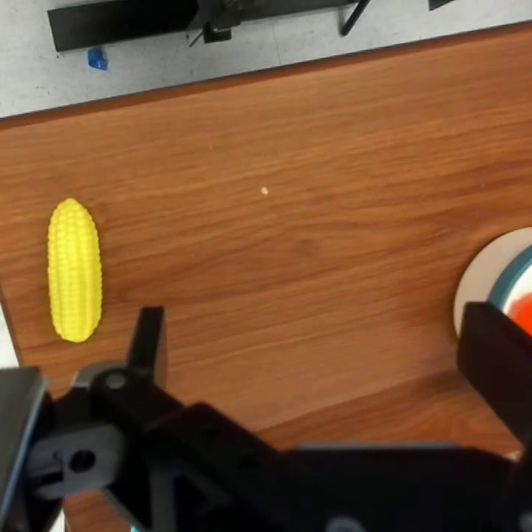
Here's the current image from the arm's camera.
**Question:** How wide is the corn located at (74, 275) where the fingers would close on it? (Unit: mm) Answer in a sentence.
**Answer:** The physical width of the corn located at (74, 275) comes out to 33 millimetres.

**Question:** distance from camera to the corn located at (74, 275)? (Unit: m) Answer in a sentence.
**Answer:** The corn located at (74, 275) has a depth from the camera of 0.335 metres.

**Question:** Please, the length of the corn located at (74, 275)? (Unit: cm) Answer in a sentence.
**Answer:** The estimate for the length of the corn located at (74, 275) is 9.5 centimetres.

